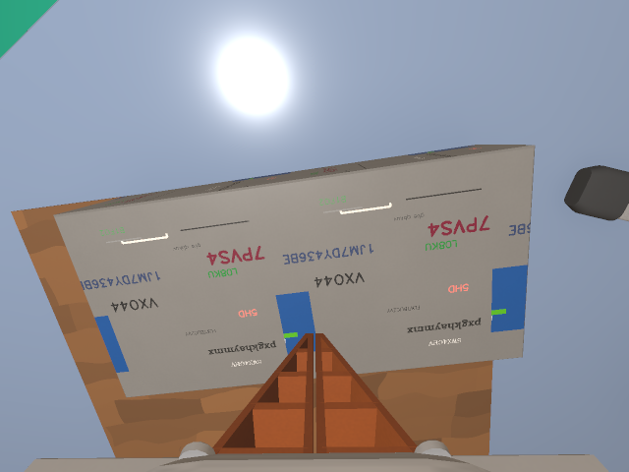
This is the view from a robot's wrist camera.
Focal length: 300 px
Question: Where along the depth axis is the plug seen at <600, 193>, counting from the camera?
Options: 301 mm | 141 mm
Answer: 141 mm

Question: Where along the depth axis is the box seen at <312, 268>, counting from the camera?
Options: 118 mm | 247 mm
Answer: 118 mm

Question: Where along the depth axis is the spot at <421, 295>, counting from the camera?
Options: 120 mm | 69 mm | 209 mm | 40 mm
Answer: 120 mm

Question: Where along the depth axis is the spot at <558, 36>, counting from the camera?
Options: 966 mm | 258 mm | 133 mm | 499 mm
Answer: 133 mm

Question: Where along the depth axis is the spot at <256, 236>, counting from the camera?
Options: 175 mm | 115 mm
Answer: 115 mm

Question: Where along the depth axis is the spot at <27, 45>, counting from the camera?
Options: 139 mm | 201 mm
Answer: 139 mm

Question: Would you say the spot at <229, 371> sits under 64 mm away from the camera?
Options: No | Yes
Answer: No

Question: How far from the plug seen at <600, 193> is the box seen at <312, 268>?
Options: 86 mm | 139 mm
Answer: 139 mm

